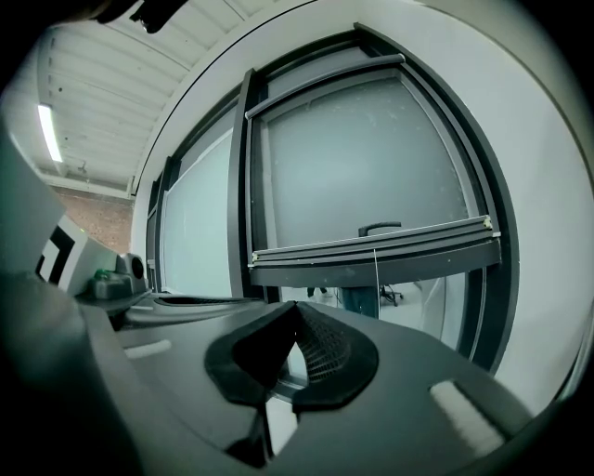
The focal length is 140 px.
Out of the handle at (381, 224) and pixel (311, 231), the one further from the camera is pixel (311, 231).
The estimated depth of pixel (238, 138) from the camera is 62.9 centimetres.
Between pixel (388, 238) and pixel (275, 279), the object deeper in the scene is pixel (275, 279).
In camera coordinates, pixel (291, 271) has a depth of 50.9 centimetres.
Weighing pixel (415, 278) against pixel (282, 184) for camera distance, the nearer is pixel (415, 278).
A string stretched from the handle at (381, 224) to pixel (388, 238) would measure 8.0 centimetres.
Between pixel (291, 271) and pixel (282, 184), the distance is 39.0 centimetres.
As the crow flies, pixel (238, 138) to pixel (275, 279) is 72.7 centimetres.
